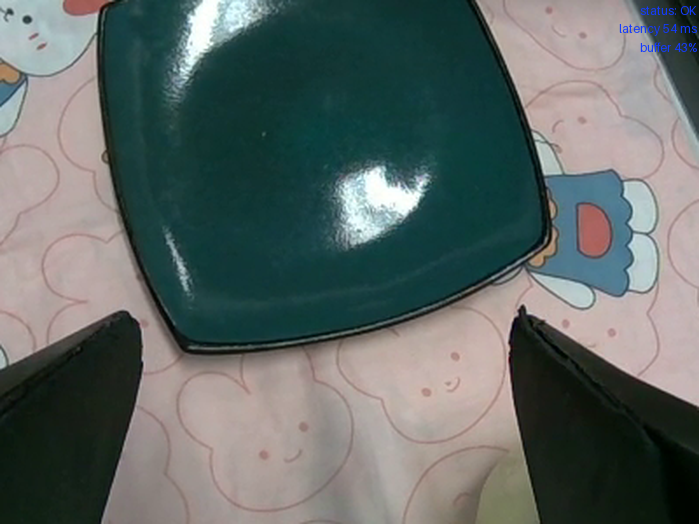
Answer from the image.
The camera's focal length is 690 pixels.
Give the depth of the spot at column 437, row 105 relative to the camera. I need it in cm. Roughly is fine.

31 cm from the camera.

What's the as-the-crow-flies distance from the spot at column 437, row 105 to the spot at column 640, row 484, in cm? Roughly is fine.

Approximately 25 cm.

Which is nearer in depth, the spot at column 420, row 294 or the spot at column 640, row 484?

The spot at column 640, row 484 is closer to the camera.

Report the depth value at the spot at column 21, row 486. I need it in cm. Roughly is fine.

Roughly 9 cm.

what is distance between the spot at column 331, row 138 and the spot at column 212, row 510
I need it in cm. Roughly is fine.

I'd say 17 cm.

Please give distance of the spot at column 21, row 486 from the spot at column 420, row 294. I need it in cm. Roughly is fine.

approx 21 cm

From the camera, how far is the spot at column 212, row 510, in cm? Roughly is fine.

Roughly 29 cm from the viewpoint.

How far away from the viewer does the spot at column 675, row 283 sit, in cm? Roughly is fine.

Approximately 32 cm.

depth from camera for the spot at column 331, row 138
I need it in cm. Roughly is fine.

It's 31 cm away.

